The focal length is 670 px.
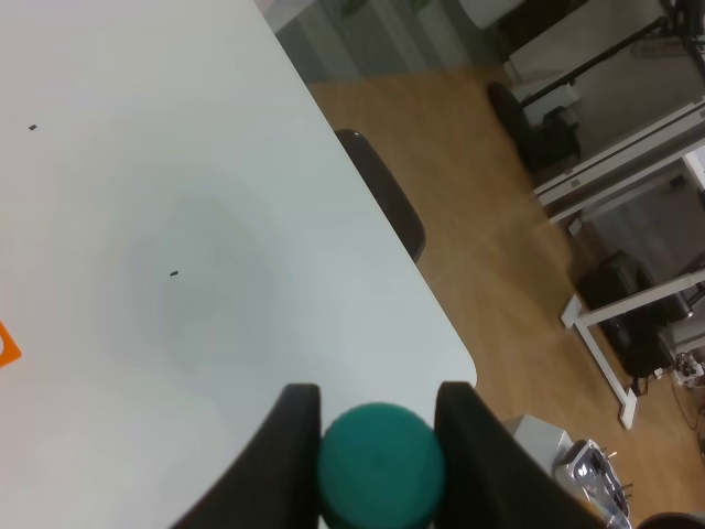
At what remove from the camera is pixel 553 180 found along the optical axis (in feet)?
11.627

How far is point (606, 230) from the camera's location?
148.32 inches

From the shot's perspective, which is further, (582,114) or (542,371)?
(582,114)

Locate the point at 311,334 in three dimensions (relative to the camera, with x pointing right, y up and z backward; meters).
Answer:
(-0.026, -0.049, -0.443)

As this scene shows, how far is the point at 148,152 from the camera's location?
398mm

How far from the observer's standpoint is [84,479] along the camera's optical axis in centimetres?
29.8

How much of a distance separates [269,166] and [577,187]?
3.283m

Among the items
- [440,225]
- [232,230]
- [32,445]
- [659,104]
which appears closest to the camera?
[32,445]

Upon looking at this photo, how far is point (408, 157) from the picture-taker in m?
2.400

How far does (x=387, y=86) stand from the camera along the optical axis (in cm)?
249.8

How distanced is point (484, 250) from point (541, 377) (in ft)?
1.667

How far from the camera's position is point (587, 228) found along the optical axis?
12.420 feet

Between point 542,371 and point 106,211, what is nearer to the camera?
point 106,211

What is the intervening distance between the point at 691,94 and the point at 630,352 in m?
1.319

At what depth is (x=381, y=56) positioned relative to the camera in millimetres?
2571

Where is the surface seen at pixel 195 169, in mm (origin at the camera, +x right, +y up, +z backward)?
(-98, 57, -422)

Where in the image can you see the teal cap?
(382, 464)

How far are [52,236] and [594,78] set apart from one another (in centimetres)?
367.2
